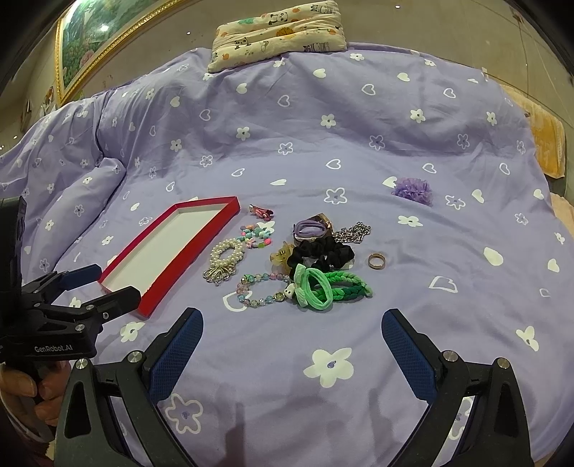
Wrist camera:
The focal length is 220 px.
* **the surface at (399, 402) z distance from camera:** 0.13 m
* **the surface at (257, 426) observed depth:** 0.13 m
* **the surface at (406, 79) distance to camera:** 0.42 m
